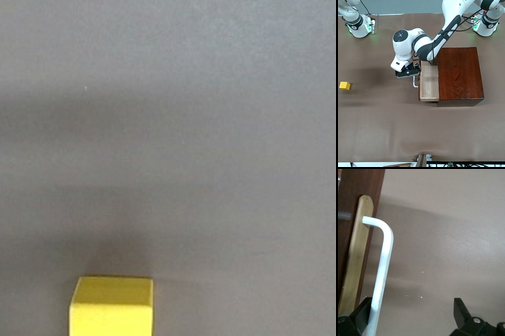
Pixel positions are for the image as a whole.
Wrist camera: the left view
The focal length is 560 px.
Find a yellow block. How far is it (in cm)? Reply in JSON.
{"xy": [110, 331], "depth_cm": 33.1}
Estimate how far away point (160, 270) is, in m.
0.374
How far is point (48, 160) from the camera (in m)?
0.356
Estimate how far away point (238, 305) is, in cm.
38.0
